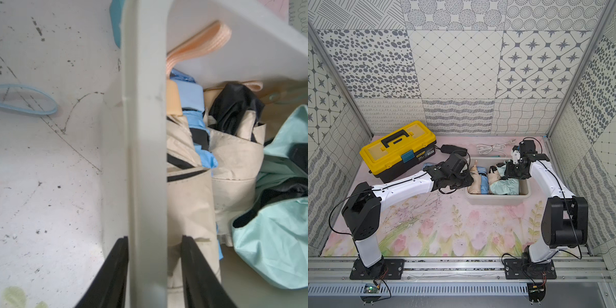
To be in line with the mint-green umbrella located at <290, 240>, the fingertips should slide 127 millimetres right.
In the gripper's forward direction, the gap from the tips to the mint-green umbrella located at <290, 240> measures 46 millimetres.
